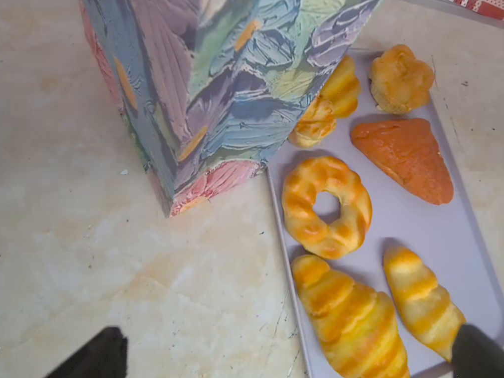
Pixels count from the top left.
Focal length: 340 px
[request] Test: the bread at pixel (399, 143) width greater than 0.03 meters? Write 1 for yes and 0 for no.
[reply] 1
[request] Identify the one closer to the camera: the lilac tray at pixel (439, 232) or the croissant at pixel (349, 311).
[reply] croissant
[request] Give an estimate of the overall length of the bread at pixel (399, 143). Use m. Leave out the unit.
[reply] 0.12
